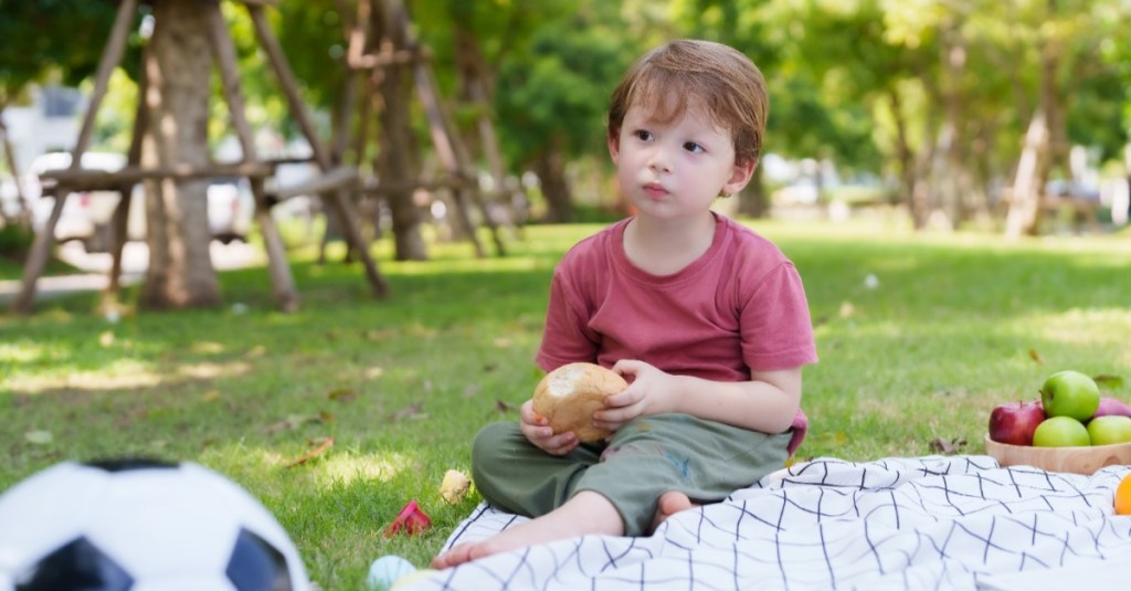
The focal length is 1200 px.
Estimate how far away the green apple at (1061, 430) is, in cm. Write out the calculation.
Edge pixels: (1031, 438), (1090, 438)
Actual span ≈ 17.9 cm
Span in the image = 1090 - 1031 = 59 px
Distance from the camera = focal length * actual span / span in the image = 1200 * 17.9 / 59 = 364.1 cm
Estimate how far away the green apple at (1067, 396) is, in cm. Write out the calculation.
Edge pixels: (1040, 395), (1101, 395)
Actual span ≈ 18.7 cm
Span in the image = 1101 - 1040 = 61 px
Distance from the camera = focal length * actual span / span in the image = 1200 * 18.7 / 61 = 367.9 cm
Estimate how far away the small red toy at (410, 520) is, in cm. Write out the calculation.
Edge pixels: (386, 536), (419, 505)
Actual span ≈ 12.1 cm
Span in the image = sqrt((419 - 386)^2 + (536 - 505)^2) = 45 px
Distance from the camera = focal length * actual span / span in the image = 1200 * 12.1 / 45 = 322.7 cm
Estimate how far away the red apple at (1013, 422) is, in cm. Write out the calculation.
Edge pixels: (988, 419), (1045, 419)
Actual span ≈ 17.7 cm
Span in the image = 1045 - 988 = 57 px
Distance from the camera = focal length * actual span / span in the image = 1200 * 17.7 / 57 = 372.6 cm
